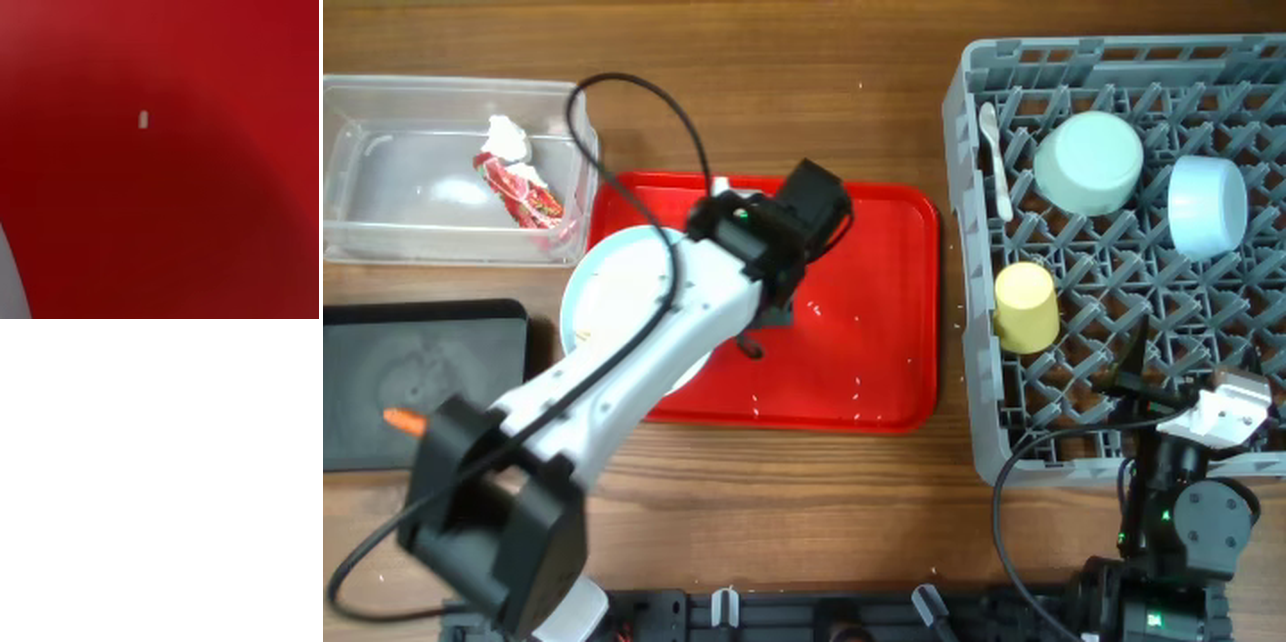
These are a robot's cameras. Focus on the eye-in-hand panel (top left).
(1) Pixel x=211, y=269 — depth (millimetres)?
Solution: Its depth is about 200 mm.
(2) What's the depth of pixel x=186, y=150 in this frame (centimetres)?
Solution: It's 20 cm away.
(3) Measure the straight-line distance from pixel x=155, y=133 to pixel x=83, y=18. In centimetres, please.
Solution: I get 5 cm.
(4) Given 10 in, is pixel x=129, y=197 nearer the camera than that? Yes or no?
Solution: Yes.
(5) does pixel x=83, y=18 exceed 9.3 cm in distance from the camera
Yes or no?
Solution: Yes.
